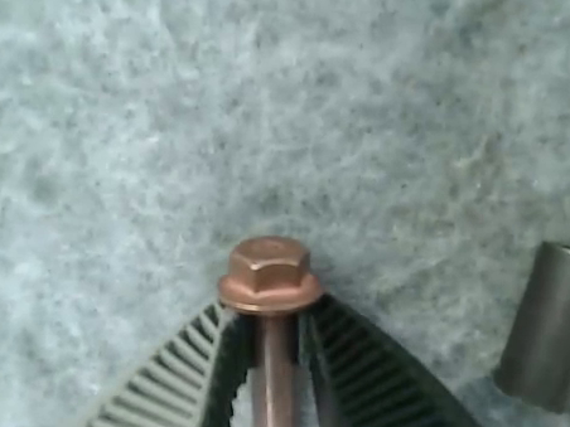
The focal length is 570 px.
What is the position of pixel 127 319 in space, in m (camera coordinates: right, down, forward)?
(-0.034, 0.023, 0.126)

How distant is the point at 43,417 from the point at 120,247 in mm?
42

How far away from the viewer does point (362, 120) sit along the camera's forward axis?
0.402 ft

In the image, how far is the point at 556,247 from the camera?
112 millimetres

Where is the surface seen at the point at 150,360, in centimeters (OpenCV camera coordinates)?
(-2.3, 2.6, 10.0)

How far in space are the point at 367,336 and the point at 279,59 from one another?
61 millimetres

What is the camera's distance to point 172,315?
0.125 meters

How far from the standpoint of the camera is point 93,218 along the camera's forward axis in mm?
125

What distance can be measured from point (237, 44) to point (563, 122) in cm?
7.2

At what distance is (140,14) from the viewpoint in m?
0.122

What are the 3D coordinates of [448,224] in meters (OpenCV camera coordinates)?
(0.036, 0.002, 0.123)

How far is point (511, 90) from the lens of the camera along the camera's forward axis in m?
0.122

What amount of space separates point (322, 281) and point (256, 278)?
0.023m

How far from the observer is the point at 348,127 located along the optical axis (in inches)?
4.83

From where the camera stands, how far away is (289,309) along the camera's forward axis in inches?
4.21

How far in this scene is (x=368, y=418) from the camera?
8.7 centimetres

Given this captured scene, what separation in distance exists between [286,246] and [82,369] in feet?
0.181

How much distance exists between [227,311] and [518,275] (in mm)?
65
